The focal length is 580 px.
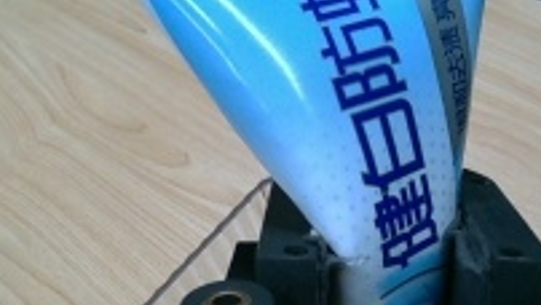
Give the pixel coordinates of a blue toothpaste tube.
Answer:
[354,73]

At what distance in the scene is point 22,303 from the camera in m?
0.296

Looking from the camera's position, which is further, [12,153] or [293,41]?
[12,153]

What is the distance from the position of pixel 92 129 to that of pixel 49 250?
84 mm

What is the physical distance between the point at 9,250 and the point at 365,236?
11.21 inches

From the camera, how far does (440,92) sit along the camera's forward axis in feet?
0.269

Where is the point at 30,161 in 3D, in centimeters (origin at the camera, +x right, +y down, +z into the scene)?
(-13.9, 0.6, 35.9)

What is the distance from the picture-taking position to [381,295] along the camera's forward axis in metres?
0.082

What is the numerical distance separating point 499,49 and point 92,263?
267 mm

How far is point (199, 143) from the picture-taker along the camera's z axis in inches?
13.62

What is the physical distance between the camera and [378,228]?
0.081 m

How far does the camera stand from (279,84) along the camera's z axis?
79 mm

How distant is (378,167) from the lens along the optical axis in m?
0.080

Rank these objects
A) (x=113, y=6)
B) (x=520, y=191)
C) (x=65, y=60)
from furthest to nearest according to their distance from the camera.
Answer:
(x=113, y=6) > (x=65, y=60) > (x=520, y=191)

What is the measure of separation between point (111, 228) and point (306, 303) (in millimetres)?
255

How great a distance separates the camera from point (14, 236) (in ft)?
1.063

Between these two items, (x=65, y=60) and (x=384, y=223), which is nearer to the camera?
(x=384, y=223)

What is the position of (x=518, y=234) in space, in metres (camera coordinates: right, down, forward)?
(0.035, 0.011, 0.078)
